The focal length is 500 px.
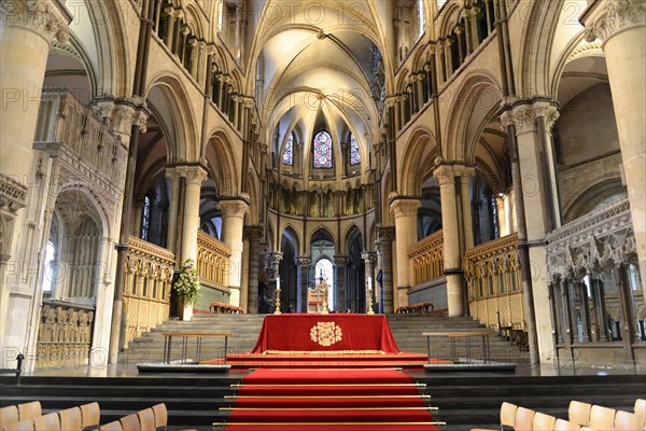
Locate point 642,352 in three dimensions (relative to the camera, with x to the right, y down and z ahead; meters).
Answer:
(5.42, 2.33, 8.45)

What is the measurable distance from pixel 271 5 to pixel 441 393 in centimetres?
2183

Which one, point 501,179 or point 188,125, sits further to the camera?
point 501,179

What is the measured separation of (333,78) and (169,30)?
18202 millimetres

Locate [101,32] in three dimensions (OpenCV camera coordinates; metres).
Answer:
(-5.24, -4.32, 11.78)

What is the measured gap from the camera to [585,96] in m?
17.9

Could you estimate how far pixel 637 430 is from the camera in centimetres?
399

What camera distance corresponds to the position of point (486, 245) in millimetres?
15109

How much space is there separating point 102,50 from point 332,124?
24873mm

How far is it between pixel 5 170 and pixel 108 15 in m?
6.06

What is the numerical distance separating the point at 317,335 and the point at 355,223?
976 inches

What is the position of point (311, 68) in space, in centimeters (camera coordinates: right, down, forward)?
(-71, -918, 3106)

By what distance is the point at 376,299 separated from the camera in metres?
28.2

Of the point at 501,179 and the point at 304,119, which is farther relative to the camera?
the point at 304,119

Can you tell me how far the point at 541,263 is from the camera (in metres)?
11.5

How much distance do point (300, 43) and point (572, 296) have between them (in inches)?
877

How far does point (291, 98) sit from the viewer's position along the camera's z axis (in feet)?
108

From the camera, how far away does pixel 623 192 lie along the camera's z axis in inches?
673

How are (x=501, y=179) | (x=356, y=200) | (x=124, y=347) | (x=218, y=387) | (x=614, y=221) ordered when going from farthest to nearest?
(x=356, y=200) → (x=501, y=179) → (x=124, y=347) → (x=614, y=221) → (x=218, y=387)

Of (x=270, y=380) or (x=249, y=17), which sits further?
(x=249, y=17)

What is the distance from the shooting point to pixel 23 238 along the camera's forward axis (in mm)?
8125

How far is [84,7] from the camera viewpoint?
11516 mm

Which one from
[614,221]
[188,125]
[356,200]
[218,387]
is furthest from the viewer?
[356,200]
